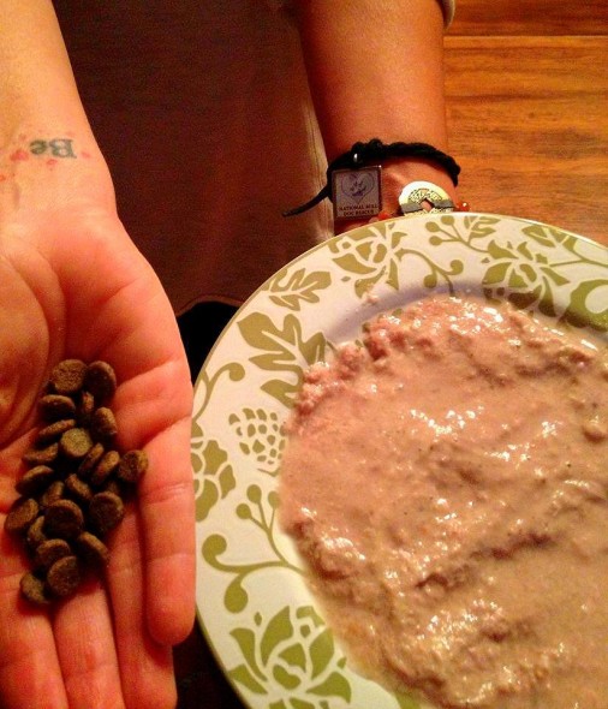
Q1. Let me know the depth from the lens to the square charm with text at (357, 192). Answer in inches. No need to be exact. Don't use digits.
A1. Fourteen inches.

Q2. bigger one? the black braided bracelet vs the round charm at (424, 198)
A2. The black braided bracelet.

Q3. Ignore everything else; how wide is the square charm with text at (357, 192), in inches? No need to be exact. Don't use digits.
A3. One inch.

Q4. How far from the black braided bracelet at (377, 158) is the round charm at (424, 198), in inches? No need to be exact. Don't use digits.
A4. One inch.

